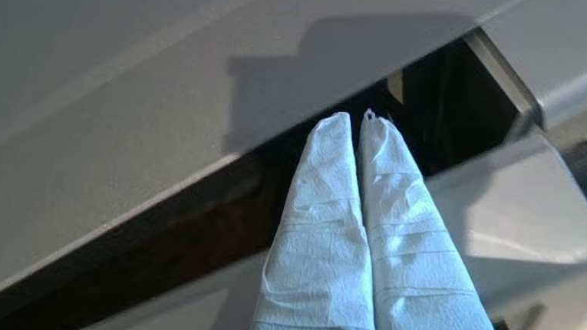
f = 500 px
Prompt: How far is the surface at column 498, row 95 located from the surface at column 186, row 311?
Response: Between the surface at column 498, row 95 and the surface at column 186, row 311, the distance is 8.7 cm.

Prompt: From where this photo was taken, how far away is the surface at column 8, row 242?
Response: The camera sees the surface at column 8, row 242 at a depth of 12.7 cm.

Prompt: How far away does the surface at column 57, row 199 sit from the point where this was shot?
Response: Relative to the camera, the surface at column 57, row 199 sits at a depth of 12.4 cm.

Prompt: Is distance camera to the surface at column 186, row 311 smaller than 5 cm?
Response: No.

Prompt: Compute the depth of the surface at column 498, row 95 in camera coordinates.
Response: The surface at column 498, row 95 sits 11.5 cm from the camera.

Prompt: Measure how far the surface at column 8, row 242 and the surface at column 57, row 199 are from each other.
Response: A straight line from the surface at column 8, row 242 to the surface at column 57, row 199 would be 1.8 cm long.

